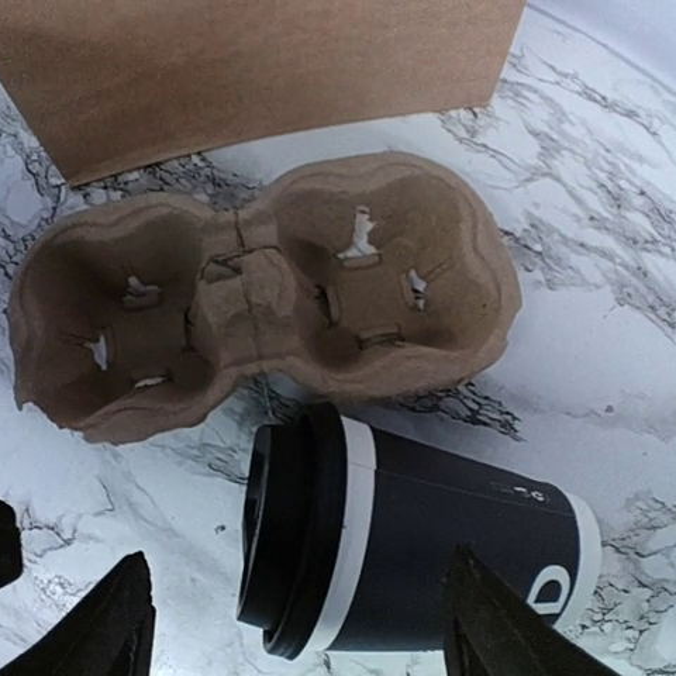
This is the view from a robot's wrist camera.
If pixel rows were numbered from the bottom of the photo upward, which of the black cup or the brown cardboard carrier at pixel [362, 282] would sit on a higher-numbered row?
A: the brown cardboard carrier
B: the black cup

A: the brown cardboard carrier

Sweeping upward from the bottom border of the picture, would the brown cardboard carrier be reached after the black cup?
A: no
B: yes

B: yes

To make the black cup as far from the camera as the brown cardboard carrier, which way would the black cup need to move, away from the camera or toward the camera?
A: away from the camera
B: toward the camera

A: away from the camera

